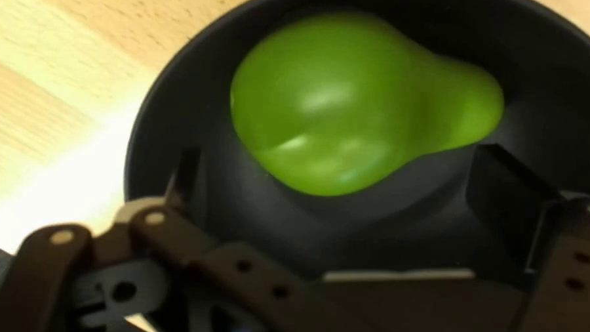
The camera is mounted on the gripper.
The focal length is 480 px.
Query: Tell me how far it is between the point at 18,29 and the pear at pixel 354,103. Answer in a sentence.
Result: That's roughly 17.1 cm.
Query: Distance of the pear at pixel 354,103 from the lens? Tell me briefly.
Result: Close to 13.1 cm.
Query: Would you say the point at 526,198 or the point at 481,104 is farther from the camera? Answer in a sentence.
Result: The point at 481,104 is more distant.
